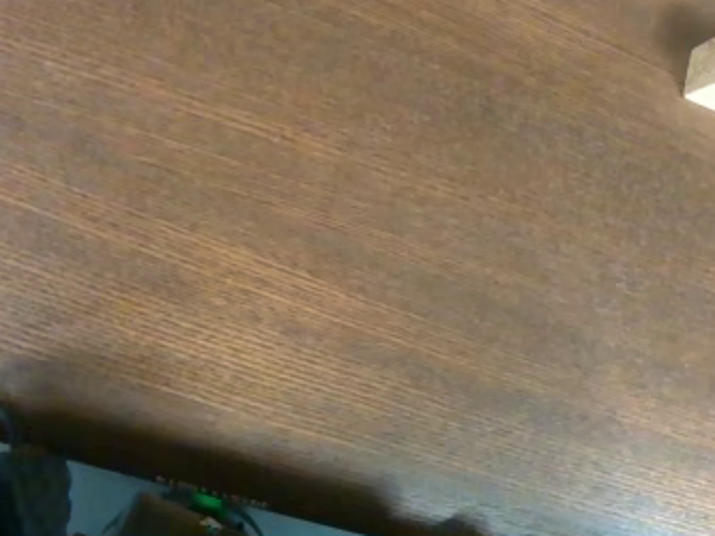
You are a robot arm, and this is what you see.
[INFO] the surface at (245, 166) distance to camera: 0.307m.
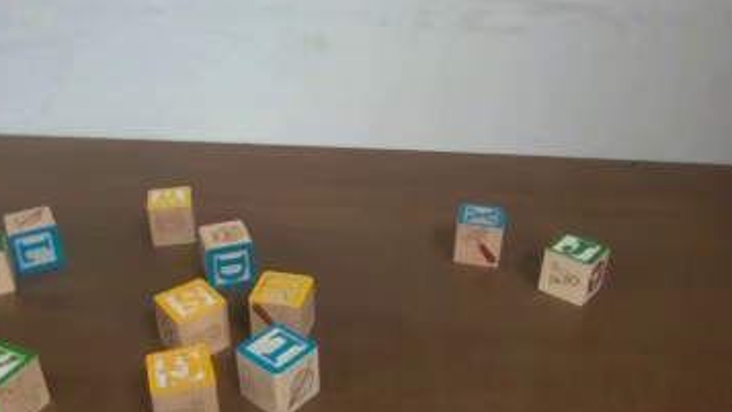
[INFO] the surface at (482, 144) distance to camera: 0.626m.
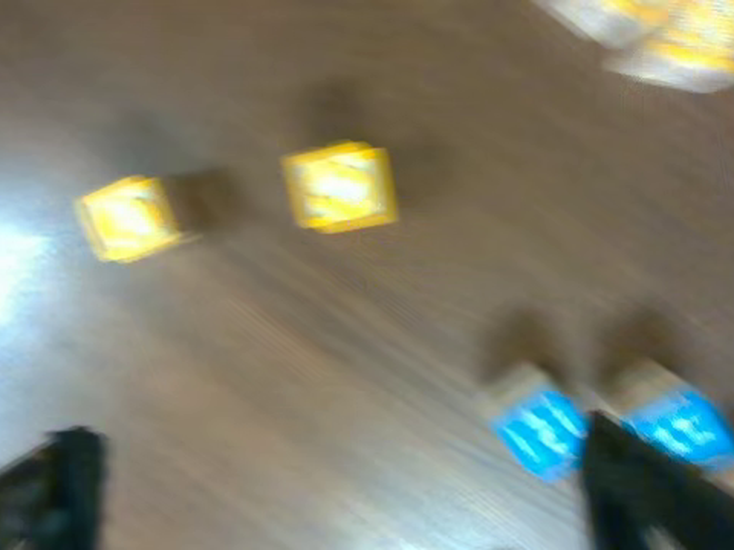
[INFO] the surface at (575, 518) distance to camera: 0.252m.
